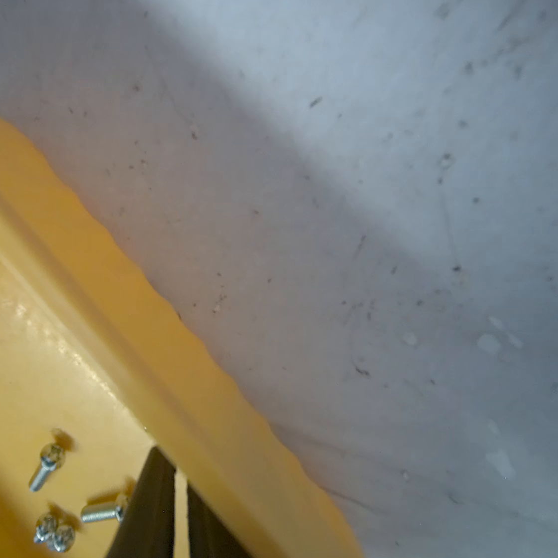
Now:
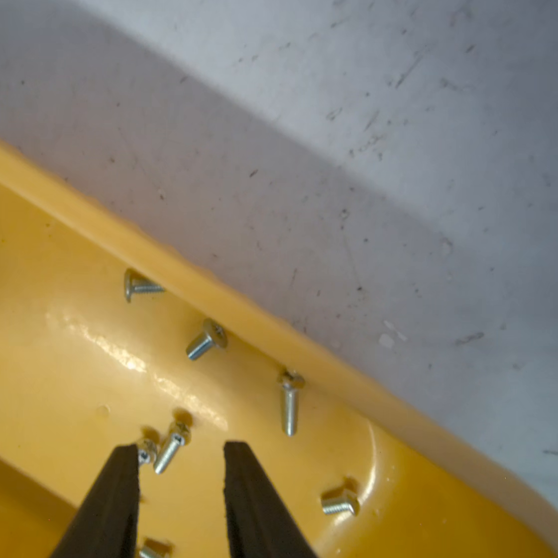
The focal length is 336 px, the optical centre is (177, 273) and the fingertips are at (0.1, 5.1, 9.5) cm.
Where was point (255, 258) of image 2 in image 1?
[310, 216]
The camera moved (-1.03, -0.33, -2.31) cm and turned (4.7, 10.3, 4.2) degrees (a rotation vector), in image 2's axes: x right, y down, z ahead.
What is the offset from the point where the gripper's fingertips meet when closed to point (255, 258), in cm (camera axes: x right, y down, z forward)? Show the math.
Match in image 1: (310, 216)
Lens distortion: small, but non-square pixels can throw off triangulation
Depth by eye ≈ 12.7 cm
Right of the camera = (x − centre x) × depth ÷ focal length = (255 − 177) × 12.7 ÷ 336 = 2.9 cm
Down from the camera = (y − centre y) × depth ÷ focal length = (258 − 273) × 12.7 ÷ 336 = -0.6 cm
Offset = (right, down, depth) − fingertips = (2.9, -0.6, 12.7) − (0.1, 5.1, 9.5) = (2.8, -5.7, 3.2) cm
Would closing now pinch that exact spot? no
